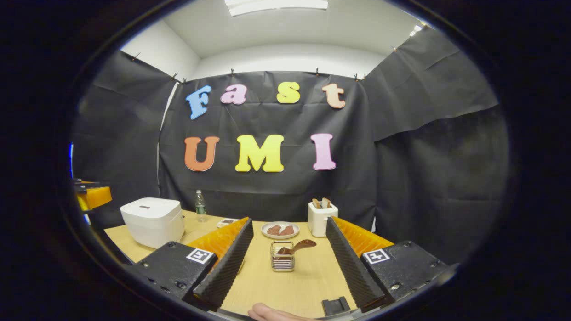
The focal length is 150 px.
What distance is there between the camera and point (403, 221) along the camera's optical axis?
2.051 feet

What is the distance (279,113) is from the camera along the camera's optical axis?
3.701 ft

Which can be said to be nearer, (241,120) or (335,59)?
(241,120)

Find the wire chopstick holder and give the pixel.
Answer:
(282, 257)

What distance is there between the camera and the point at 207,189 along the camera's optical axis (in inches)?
39.29

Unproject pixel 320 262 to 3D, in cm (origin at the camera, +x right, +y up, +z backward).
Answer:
(11.8, -40.5, -38.5)

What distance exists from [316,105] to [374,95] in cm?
56.5

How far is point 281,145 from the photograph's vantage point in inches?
42.90

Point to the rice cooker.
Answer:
(153, 221)

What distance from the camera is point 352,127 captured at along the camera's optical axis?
109.0cm

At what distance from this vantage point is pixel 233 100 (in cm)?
112.8

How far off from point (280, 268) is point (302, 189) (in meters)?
0.707

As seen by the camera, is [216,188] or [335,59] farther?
[335,59]

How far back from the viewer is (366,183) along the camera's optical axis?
0.982 metres

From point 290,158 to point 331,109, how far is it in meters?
0.601

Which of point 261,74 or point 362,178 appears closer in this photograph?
point 362,178

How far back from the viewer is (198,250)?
6.7 centimetres

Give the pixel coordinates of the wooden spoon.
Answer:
[299, 245]

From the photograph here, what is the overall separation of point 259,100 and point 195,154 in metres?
0.732

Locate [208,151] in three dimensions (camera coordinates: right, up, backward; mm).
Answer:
(-607, 79, -1051)
